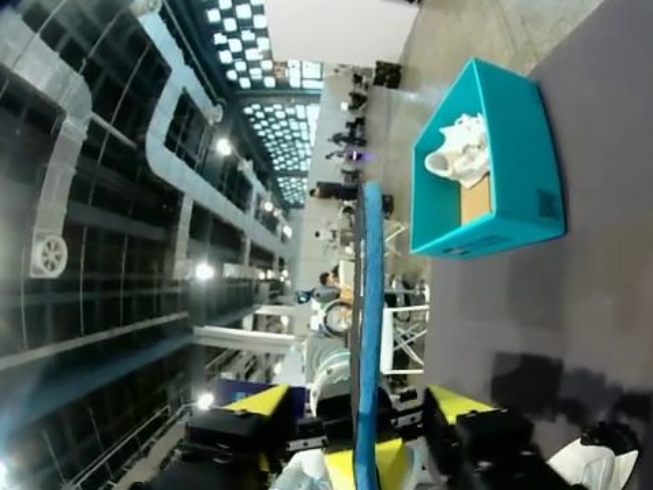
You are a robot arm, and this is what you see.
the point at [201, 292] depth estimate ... 6.9 meters.
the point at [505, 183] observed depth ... 0.3 meters.
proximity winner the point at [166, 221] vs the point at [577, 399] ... The point at [577, 399].
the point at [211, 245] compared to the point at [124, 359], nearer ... The point at [124, 359].
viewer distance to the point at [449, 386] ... 0.6 meters.
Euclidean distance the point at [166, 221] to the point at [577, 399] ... 7.0 meters.
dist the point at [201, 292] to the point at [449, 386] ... 7.3 meters.
